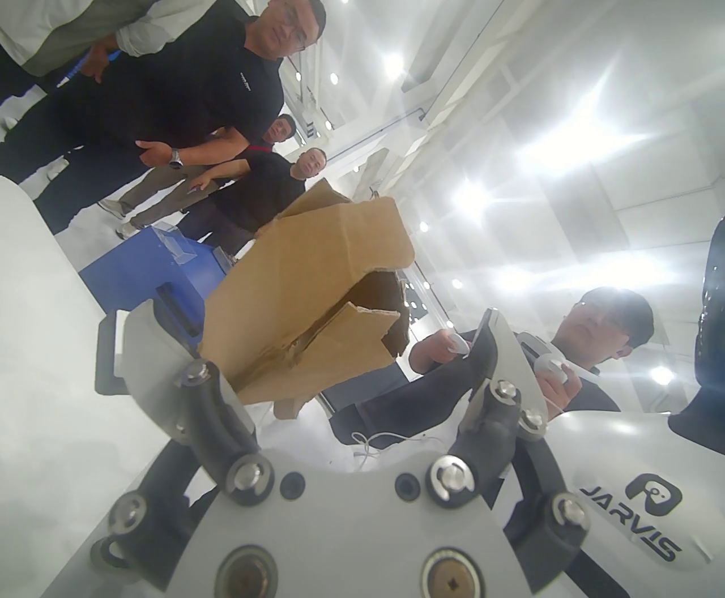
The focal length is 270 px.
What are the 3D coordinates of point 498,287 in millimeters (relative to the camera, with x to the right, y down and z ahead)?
(3228, -265, 5888)

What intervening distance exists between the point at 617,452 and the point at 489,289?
6.569 m

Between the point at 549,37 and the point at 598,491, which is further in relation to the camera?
the point at 549,37

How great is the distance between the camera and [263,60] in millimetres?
945

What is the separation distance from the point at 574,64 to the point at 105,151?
464.3 cm

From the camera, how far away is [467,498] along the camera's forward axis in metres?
0.054

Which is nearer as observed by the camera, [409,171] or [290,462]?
[290,462]

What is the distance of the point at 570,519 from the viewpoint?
59 millimetres

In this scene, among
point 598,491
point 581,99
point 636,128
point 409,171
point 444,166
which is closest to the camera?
point 598,491

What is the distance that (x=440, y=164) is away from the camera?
18.896 feet

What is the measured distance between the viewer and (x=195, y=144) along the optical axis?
1023 millimetres

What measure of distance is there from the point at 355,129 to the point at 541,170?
11.381ft

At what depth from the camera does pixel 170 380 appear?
7.6cm

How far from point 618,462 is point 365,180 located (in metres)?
7.689

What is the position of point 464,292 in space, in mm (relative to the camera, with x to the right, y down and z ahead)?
(2819, -176, 6767)

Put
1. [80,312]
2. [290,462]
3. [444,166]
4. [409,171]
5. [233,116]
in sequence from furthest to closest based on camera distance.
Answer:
[409,171]
[444,166]
[233,116]
[80,312]
[290,462]

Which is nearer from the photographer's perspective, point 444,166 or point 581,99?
point 581,99

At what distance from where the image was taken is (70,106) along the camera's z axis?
2.643ft

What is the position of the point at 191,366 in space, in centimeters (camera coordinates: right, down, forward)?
(-4.8, 2.0, 7.9)

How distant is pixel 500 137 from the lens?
174.89 inches

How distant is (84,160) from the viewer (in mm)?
907

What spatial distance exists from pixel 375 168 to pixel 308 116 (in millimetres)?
1944

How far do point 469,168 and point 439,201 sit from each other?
1.038 meters
